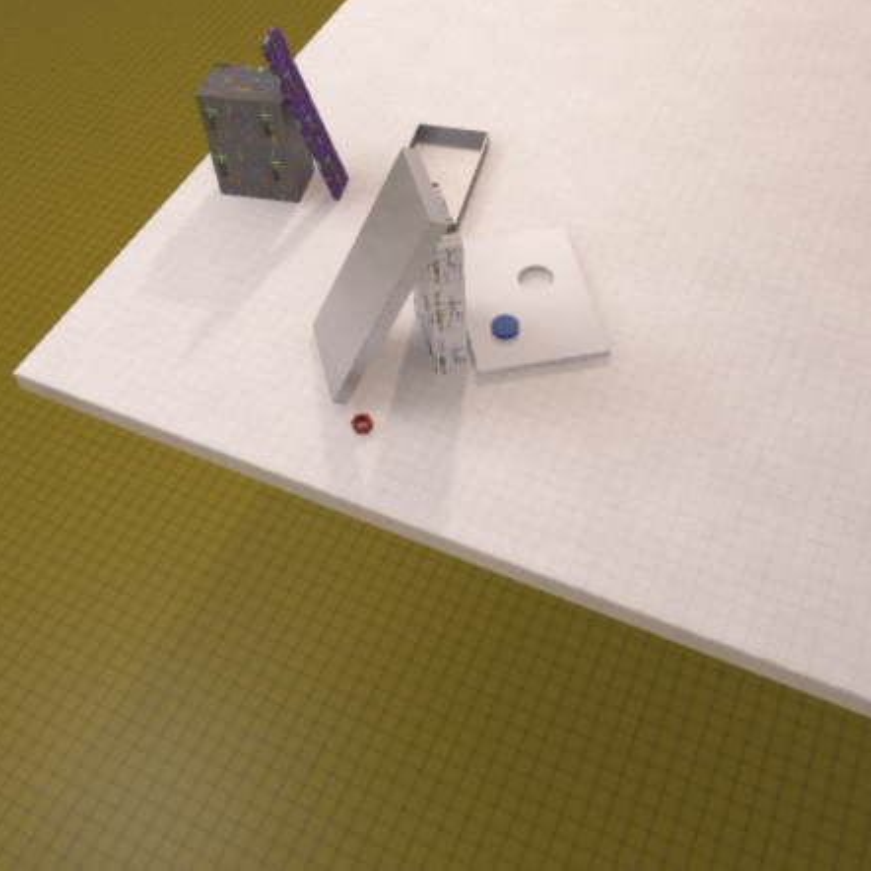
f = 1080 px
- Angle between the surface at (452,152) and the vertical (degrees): 90°
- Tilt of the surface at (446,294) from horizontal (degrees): 90°
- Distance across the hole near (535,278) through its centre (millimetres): 40 mm
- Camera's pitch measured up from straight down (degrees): 36°
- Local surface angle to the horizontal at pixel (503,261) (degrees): 0°
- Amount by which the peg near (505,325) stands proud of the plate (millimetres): 6 mm
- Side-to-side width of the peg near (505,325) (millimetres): 30 mm
